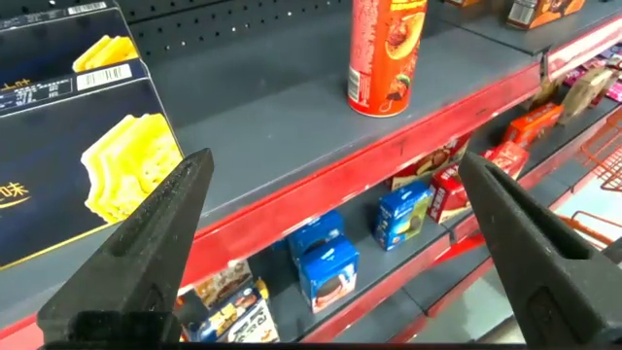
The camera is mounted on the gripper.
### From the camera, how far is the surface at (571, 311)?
approx. 7.1 centimetres

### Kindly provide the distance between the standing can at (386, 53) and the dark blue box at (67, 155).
approx. 25.3 centimetres

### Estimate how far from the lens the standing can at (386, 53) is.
approx. 28.4 centimetres

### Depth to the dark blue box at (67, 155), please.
approx. 18.9 centimetres

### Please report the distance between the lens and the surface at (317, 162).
approx. 28.3 centimetres

